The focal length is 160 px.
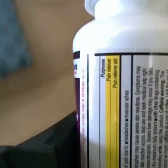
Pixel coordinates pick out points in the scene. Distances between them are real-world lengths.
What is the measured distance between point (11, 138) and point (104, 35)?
0.236m

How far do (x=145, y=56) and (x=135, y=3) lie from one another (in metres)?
0.027

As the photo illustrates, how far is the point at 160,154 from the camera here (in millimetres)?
62

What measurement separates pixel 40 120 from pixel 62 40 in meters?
0.119

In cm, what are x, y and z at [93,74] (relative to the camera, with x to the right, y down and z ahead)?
(0.4, -0.4, 7.0)

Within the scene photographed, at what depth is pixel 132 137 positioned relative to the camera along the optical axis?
0.064 metres

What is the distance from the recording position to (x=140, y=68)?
62 millimetres

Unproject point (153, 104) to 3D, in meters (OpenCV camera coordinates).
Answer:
(0.028, 0.008, 0.062)

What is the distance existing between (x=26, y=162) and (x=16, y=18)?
0.220 metres

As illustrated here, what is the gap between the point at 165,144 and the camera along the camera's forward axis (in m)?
0.062

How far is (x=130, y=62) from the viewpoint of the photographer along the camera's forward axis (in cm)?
6.3

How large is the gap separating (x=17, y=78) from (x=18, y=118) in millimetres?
56

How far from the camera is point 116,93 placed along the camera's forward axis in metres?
0.065

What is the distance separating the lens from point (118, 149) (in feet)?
0.219

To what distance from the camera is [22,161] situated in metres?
0.044

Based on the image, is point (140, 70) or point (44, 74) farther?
point (44, 74)

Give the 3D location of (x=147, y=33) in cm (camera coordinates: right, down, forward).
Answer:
(2.5, -2.0, 6.2)

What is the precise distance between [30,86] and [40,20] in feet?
0.309

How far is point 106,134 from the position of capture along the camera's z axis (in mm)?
69

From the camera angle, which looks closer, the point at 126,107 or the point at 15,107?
the point at 126,107

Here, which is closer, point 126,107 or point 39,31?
point 126,107
